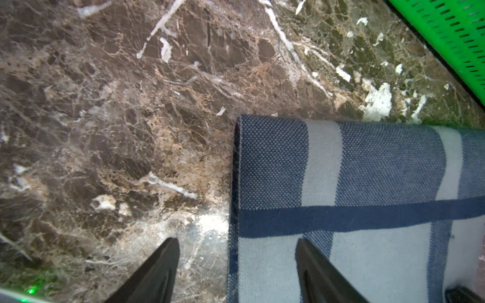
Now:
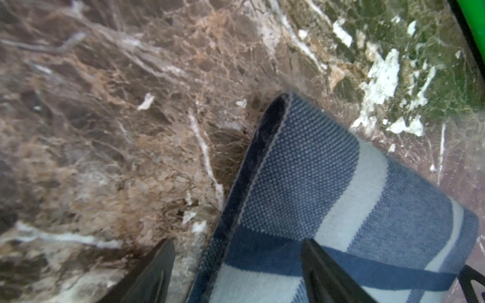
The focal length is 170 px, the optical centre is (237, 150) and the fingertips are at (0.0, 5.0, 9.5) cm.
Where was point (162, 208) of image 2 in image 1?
[222, 176]
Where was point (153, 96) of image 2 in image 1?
[225, 108]
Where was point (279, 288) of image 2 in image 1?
[288, 245]
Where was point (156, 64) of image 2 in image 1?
[228, 91]
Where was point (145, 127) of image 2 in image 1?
[218, 125]
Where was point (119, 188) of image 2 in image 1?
[200, 160]
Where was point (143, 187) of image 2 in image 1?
[213, 161]
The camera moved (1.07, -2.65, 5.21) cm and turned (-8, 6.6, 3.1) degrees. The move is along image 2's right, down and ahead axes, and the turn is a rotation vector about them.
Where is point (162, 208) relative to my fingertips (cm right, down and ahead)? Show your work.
In image 1: (222, 176)
Lens distortion: small
Corrected for the turn = (222, 176) rotated by (8, -6.6, -3.1) degrees = (203, 154)
Parallax in y = 154 - 208 = -54 px
Pixels from centre = 154 - 150 = 4 px
Depth = (focal length * move down - pixels from centre * move ahead) / parallax = (170 * (-2.65) - 4 * 5.21) / (-54) = (-450.5 - 20.84) / (-54) = -471.34 / (-54) = 8.7 cm
Right of the camera ≈ -3.8 cm
Down from the camera ≈ 2.8 cm
Offset = (right, down, depth) - fingertips = (-3.8, 2.8, 8.7) - (0.0, 5.0, 9.5) = (-3.8, -2.2, -0.8) cm
Would the fingertips close on that exact spot? no
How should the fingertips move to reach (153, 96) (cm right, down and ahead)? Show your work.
In image 1: (225, 108)
Lens distortion: small
Corrected for the turn = (225, 108) rotated by (8, -6.6, -3.1) degrees = (201, 82)
Parallax in x = 201 - 153 = 48 px
Pixels from centre = 201 - 237 = -36 px
Depth = (focal length * move right - pixels from centre * move ahead) / parallax = (170 * 1.07 - (-36) * 5.21) / 48 = (181.9 - (-187.56)) / 48 = 369.46 / 48 = 7.7 cm
Right of the camera = (x - centre x) * depth / focal length = (153 - 237) * 7.7 / 170 = -3.8 cm
Down from the camera = (y - centre y) * depth / focal length = (96 - 150) * 7.7 / 170 = -2.4 cm
Offset = (right, down, depth) - fingertips = (-3.8, -2.4, 7.7) - (0.0, 5.0, 9.5) = (-3.8, -7.4, -1.8) cm
Would the fingertips close on that exact spot? no
